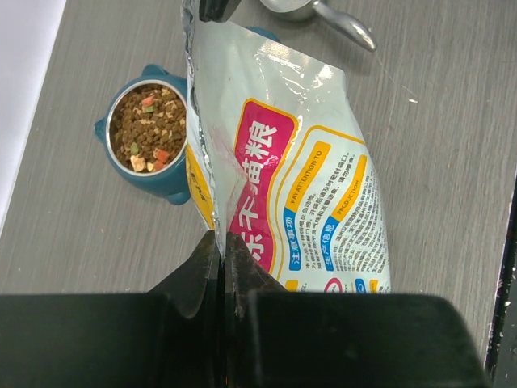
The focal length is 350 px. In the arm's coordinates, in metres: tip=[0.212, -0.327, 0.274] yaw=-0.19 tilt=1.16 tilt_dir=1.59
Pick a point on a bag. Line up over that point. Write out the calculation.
Bag: at (283, 175)
Spot straight below the gripper: (328, 262)
Offset right in the image ~ 0.019 m, ignoring height (the point only appears left of the landing spot because of the viewpoint)
Offset up in the image ~ 0.035 m
Image right, in the arm's axes = (cos(yaw), sin(yaw)) = (cos(-0.19), sin(-0.19)) = (0.982, -0.189)
Image up, in the arm's axes = (-sin(yaw), cos(yaw)) = (0.189, 0.982)
Move = offset right * image right + offset up * image up = 0.019 * (0.982, -0.189) + 0.035 * (0.189, 0.982) = (0.025, 0.031) m
New position = tip + move = (0.212, -0.327) + (0.025, 0.031) = (0.237, -0.296) m
Distance to move = sqrt(0.025**2 + 0.031**2) = 0.040 m
Lined up before the move (within 0.02 m)? 0.040 >= 0.02, so no
